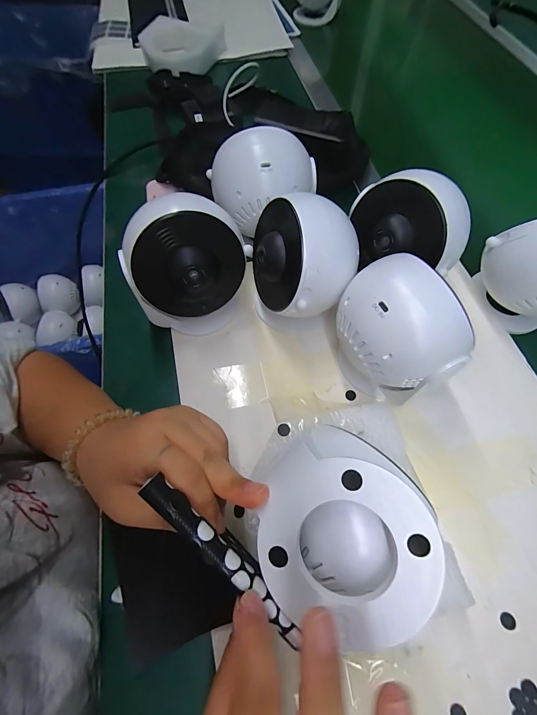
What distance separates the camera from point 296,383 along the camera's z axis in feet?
1.047

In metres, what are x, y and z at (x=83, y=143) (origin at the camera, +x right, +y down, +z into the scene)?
(-0.647, -0.749, 1.127)

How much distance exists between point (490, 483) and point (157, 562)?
0.285 metres

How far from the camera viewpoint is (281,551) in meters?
0.163

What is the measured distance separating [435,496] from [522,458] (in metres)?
0.091

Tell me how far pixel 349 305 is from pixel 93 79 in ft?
3.868

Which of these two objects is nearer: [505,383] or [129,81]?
[505,383]

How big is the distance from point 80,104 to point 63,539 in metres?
1.314

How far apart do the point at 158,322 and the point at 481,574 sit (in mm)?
356

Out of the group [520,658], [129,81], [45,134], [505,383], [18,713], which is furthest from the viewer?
[45,134]

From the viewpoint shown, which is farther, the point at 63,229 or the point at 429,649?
the point at 63,229

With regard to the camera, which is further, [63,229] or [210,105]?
[63,229]

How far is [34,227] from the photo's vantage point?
29.14 inches

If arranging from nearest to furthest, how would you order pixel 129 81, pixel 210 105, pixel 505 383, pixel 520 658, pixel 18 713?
pixel 18 713
pixel 520 658
pixel 505 383
pixel 210 105
pixel 129 81

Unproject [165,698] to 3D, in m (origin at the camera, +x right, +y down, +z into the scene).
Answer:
(-0.072, 0.237, 0.227)

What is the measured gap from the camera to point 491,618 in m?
0.237

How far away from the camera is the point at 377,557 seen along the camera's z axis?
0.168 metres

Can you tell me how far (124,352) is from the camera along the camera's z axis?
347 mm

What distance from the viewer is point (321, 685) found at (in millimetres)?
107

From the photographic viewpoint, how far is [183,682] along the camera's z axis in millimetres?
229

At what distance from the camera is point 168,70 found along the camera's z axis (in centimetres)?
54.8

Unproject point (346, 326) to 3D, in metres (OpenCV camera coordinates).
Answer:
(0.062, -0.024, 0.255)

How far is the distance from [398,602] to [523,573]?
0.181m
